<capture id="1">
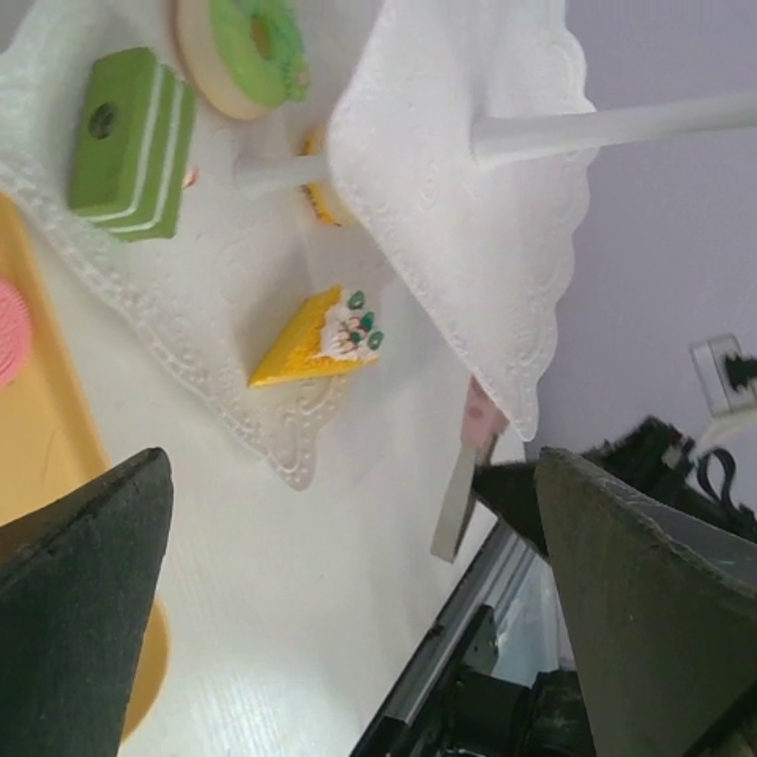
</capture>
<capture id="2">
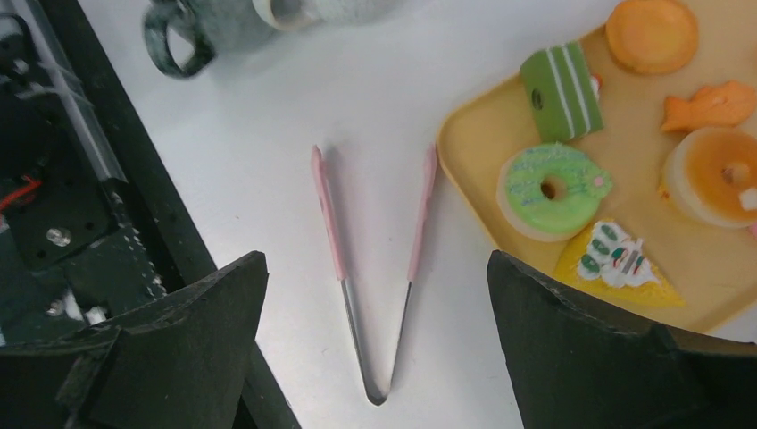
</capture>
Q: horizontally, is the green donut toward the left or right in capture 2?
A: right
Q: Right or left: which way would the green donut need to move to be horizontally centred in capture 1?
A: right
